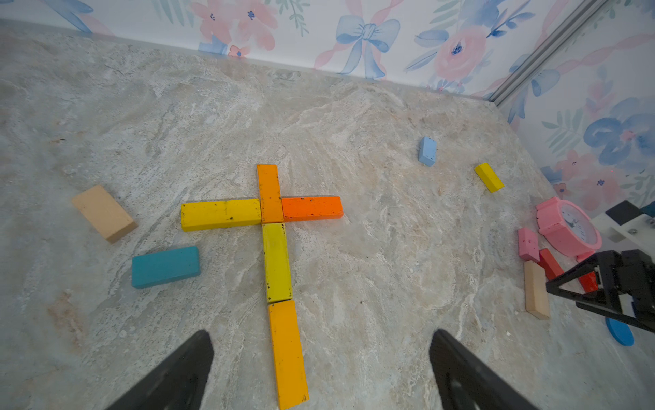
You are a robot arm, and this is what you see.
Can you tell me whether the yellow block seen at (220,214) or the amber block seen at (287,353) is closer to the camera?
The amber block is closest.
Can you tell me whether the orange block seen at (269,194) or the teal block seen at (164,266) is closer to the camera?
The teal block is closest.
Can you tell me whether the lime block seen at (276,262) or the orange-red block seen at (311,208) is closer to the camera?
The lime block is closest.
